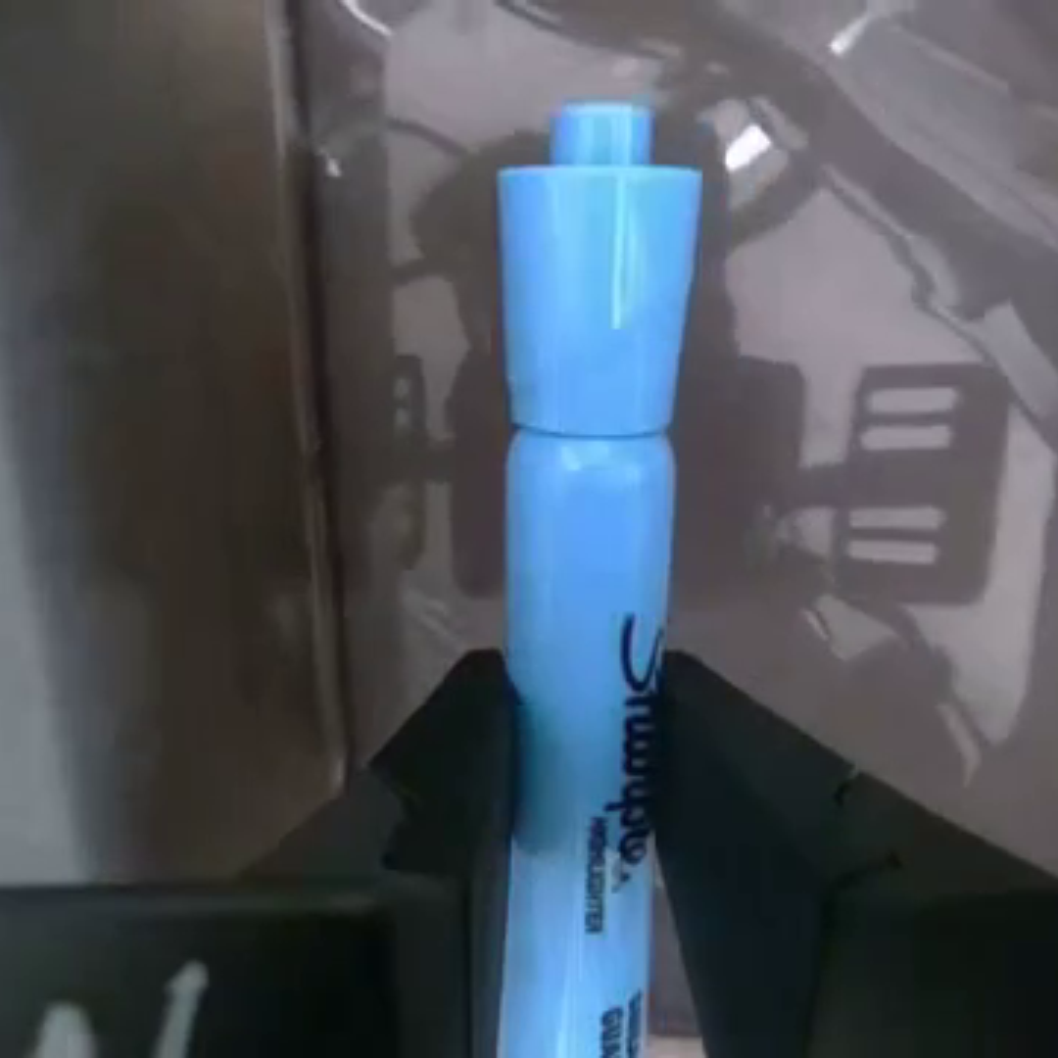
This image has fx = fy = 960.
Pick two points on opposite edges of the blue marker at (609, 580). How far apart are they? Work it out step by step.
Physical size ~ 1.5 cm
Endpoints: (509, 580), (665, 580)
Size in pixels = 665 - 509 = 156 px
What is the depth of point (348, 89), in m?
0.118
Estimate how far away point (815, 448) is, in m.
0.127
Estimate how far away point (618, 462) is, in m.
0.086
